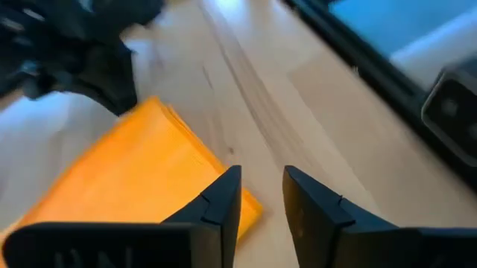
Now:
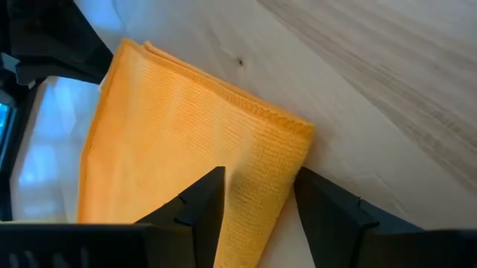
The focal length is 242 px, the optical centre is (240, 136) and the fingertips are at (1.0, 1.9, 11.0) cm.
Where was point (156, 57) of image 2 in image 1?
[174, 120]
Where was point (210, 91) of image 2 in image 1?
[206, 160]
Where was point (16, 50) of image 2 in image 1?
[83, 76]
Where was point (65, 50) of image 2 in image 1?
[114, 88]
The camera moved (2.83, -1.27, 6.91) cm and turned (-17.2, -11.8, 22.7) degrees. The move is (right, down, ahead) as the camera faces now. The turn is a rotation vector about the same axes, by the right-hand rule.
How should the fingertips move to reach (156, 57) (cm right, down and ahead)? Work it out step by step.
Same point in image 1: (174, 120)
Lens distortion: small
Without the rotation = (174, 120) rotated by (17.2, 11.8, -22.7) degrees = (207, 65)
Disparity in x = 207 - 156 = 51 px
Pixels from centre = 207 - 240 = -33 px
Depth = (focal length × move right - pixels from centre × move ahead) / disparity = (242 × 2.83 - (-33) × 6.91) / 51 = (684.86 - (-228.03)) / 51 = 912.89 / 51 = 17.9 cm
Right of the camera = (x - centre x) × depth / focal length = (156 - 240) × 17.9 / 242 = -6.2 cm
Down from the camera = (y - centre y) × depth / focal length = (57 - 136) × 17.9 / 242 = -5.8 cm
Offset = (right, down, depth) - fingertips = (-6.2, -5.8, 17.9) - (1.0, 1.9, 11.0) = (-7.2, -7.7, 6.9) cm
Between the fingers? no
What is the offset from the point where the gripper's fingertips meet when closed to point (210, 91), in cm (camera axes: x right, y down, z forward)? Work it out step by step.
Same point in image 1: (206, 160)
Lens distortion: small
Without the rotation = (206, 160) rotated by (17.2, 11.8, -22.7) degrees = (253, 90)
Disparity in x = 253 - 210 = 43 px
Pixels from centre = 253 - 240 = 13 px
Depth = (focal length × move right - pixels from centre × move ahead) / disparity = (242 × 2.83 - 13 × 6.91) / 43 = (684.86 - 89.83) / 43 = 595.03 / 43 = 13.8 cm
Right of the camera = (x - centre x) × depth / focal length = (210 - 240) × 13.8 / 242 = -1.7 cm
Down from the camera = (y - centre y) × depth / focal length = (91 - 136) × 13.8 / 242 = -2.6 cm
Offset = (right, down, depth) - fingertips = (-1.7, -2.6, 13.8) - (1.0, 1.9, 11.0) = (-2.7, -4.5, 2.8) cm
Between the fingers? no
